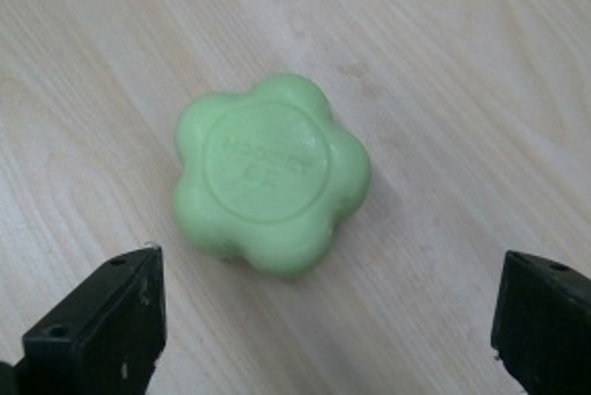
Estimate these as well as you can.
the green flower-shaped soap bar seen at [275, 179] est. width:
6 centimeters
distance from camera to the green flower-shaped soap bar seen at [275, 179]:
13 centimeters
